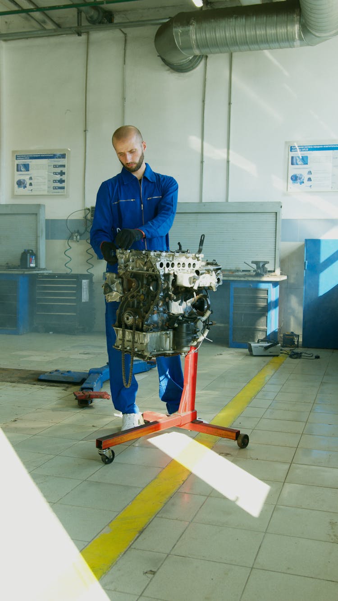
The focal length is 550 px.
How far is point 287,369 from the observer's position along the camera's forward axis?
480cm

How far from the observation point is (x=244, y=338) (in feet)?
19.7

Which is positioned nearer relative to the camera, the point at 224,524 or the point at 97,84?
the point at 224,524

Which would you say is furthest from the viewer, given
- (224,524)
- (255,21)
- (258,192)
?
(258,192)

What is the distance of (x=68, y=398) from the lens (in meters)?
3.73

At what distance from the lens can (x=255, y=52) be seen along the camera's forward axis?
20.9 ft

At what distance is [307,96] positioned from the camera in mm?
6219

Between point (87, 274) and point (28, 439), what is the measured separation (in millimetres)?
4154

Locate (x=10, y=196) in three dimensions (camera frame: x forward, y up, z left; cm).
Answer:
(749, 141, 215)

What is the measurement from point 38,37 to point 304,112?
359 cm

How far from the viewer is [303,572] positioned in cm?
166

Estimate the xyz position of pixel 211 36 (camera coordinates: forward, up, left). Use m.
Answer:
(5.57, 2.66, -0.43)

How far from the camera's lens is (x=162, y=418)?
9.98 ft

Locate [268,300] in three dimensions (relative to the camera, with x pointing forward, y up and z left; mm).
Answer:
(5836, 0, -1050)

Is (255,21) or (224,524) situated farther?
(255,21)

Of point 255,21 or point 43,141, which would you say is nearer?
point 255,21

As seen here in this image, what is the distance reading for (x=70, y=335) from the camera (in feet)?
22.4

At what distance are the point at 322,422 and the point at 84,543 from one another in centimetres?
185

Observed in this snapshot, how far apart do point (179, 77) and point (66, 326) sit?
132 inches

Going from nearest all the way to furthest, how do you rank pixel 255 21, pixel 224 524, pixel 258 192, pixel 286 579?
pixel 286 579 → pixel 224 524 → pixel 255 21 → pixel 258 192

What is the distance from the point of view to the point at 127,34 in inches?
269

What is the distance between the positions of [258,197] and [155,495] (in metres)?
4.82

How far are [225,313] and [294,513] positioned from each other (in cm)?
446
